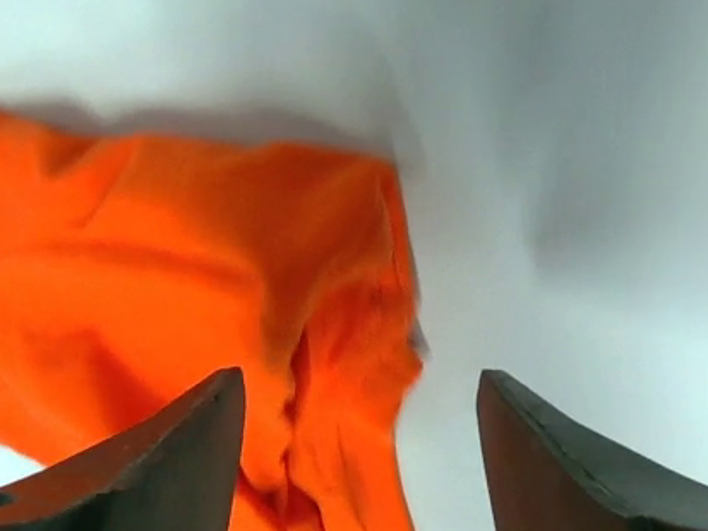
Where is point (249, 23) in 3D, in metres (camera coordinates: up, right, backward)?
(0.061, -0.028, -0.174)

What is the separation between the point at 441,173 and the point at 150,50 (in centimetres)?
8.9

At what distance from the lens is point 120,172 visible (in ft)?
0.675

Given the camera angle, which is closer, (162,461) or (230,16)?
(162,461)

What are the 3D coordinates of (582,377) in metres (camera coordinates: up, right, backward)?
(-0.033, 0.066, -0.193)

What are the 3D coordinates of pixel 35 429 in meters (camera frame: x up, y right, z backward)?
(-0.084, -0.164, -0.332)

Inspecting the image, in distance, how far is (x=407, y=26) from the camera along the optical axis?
0.158m

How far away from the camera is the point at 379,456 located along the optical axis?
240 millimetres

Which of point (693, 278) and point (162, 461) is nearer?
point (162, 461)

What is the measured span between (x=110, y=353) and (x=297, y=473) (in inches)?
3.47

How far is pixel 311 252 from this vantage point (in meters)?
0.188

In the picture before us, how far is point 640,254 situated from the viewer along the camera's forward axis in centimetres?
16.5

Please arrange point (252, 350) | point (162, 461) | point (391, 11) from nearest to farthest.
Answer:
point (162, 461)
point (391, 11)
point (252, 350)

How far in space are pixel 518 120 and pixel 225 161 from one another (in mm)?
81

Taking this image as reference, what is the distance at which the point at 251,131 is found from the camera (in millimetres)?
192

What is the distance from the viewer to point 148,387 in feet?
0.864

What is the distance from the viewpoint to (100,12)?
191 mm

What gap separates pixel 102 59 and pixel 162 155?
0.033m

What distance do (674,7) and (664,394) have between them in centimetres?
10.3

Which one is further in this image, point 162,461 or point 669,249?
point 669,249

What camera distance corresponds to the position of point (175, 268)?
0.207 meters

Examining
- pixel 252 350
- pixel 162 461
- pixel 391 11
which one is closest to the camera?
pixel 162 461

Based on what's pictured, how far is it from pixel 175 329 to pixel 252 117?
8.2 centimetres
